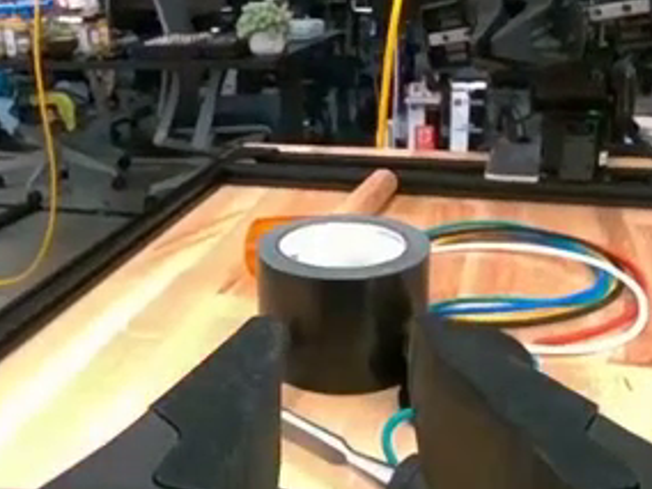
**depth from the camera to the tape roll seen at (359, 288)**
40 centimeters.

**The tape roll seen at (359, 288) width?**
10 centimeters.

